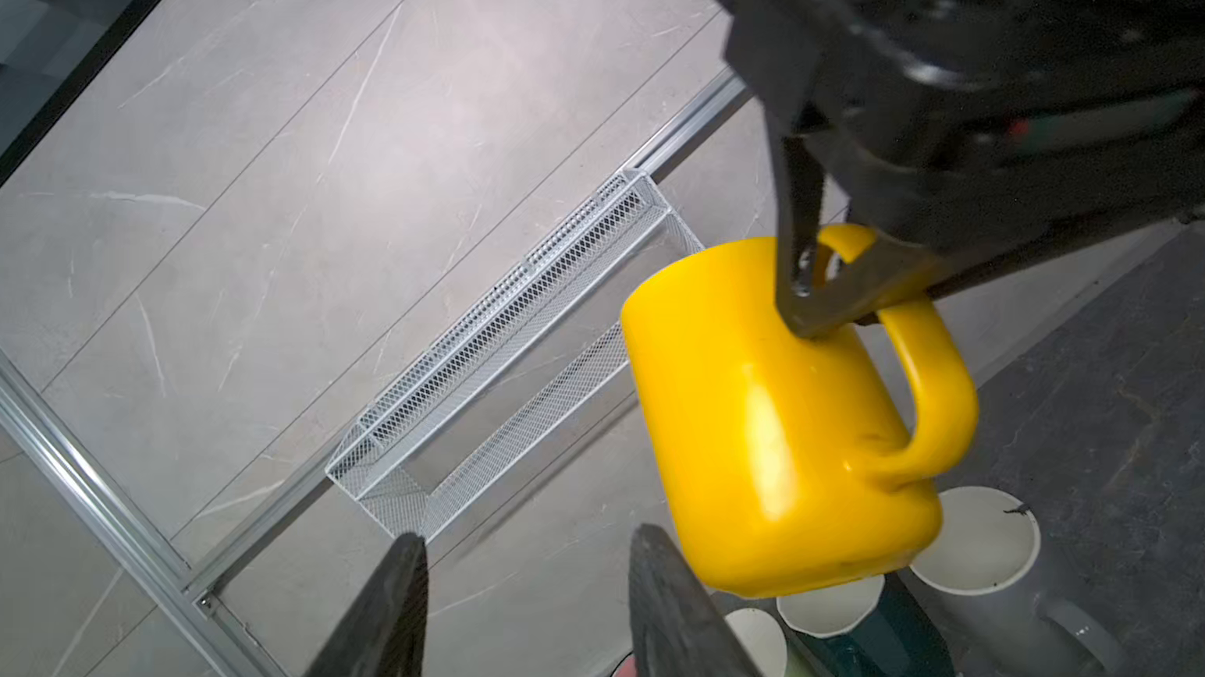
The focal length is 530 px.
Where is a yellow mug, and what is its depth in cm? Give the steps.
Location: (796, 472)
Edge pixels: (655, 448), (964, 365)
Apparent span = sqrt((964 - 655)^2 + (448 - 365)^2) = 320 px
Real span: about 8.6 cm
Depth = focal length * real span / apparent span = 530 * 8.6 / 320 = 14.2 cm
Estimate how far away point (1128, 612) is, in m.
0.349
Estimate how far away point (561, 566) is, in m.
0.690
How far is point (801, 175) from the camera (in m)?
0.133
